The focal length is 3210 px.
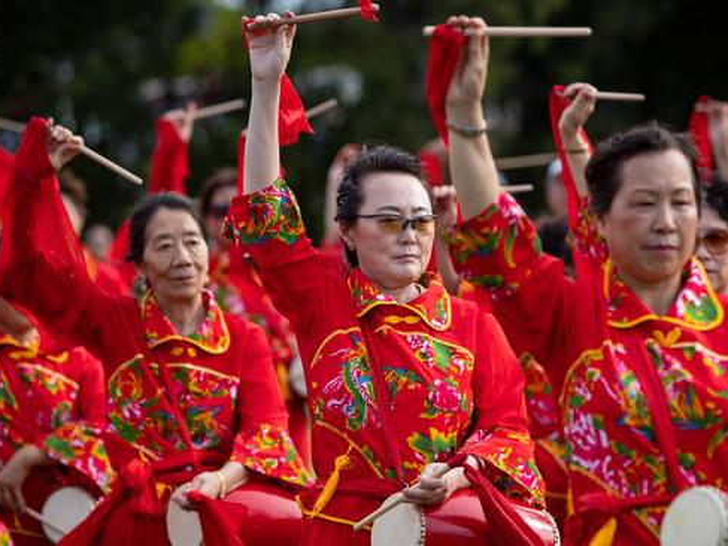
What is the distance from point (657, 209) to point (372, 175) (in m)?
1.71

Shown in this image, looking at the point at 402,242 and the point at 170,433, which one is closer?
the point at 402,242

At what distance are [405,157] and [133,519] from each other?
2.04 meters

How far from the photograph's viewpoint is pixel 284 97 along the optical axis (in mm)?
9222

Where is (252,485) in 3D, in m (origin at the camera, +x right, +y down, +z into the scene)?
(-0.36, 0.70, 10.52)

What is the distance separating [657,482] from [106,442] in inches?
158

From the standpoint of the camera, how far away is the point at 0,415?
1275 cm

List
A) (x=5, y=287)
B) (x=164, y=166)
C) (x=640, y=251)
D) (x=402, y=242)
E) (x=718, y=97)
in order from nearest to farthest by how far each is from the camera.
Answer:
(x=640, y=251) < (x=402, y=242) < (x=5, y=287) < (x=164, y=166) < (x=718, y=97)

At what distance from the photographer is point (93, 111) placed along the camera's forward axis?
1126 inches

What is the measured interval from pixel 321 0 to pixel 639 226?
2252 centimetres

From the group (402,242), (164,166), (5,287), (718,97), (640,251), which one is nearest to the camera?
(640,251)

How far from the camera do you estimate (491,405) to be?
8793mm

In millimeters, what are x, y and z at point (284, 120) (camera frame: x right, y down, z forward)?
(-227, -436, 9144)

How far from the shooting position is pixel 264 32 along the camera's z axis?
8801mm

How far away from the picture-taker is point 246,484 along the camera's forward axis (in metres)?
10.5

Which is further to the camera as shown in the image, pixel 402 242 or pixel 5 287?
pixel 5 287

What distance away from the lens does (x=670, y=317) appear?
7.55 meters

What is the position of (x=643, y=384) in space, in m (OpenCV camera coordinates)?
(0.65, 0.26, 7.43)

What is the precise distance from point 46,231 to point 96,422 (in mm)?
2163

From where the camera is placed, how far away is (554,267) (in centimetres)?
798

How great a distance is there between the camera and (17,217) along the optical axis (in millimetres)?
10460

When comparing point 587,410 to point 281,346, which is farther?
point 281,346

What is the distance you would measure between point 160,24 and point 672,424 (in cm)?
2305
